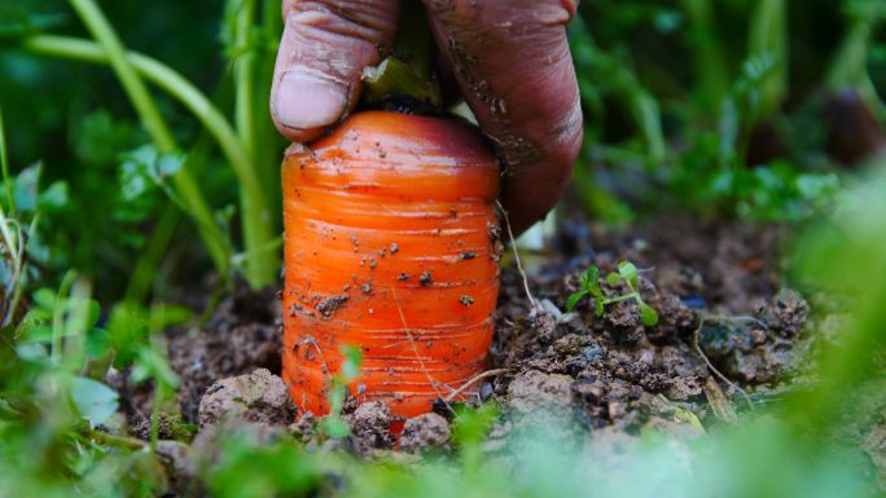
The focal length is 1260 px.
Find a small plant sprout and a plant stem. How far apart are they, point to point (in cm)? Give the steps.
Small plant sprout: pixel (341, 393), depth ≈ 23.3 cm
Plant stem: pixel (198, 113), depth ≈ 33.4 cm
Gap across the image ≈ 7.8 cm
Depth gap = 33.4 - 23.3 = 10.1 cm
Distance = sqrt(gap across the image^2 + depth gap^2) = sqrt(7.8^2 + 10.1^2) = 12.8 cm
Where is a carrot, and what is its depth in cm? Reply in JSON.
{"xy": [389, 259], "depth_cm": 26.0}
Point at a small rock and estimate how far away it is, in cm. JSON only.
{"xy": [248, 400], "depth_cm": 25.3}
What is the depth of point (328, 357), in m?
0.265
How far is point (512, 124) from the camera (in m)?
0.261
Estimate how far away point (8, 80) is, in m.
0.450
